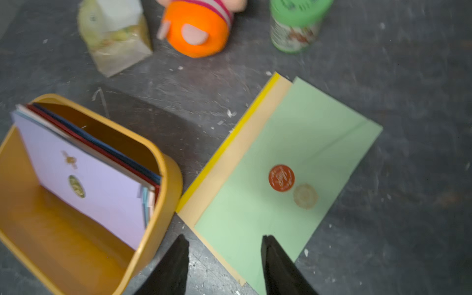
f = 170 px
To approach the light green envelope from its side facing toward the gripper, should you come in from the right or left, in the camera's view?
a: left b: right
a
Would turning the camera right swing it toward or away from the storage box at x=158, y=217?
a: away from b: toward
a
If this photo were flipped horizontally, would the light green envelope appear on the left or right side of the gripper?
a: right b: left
b
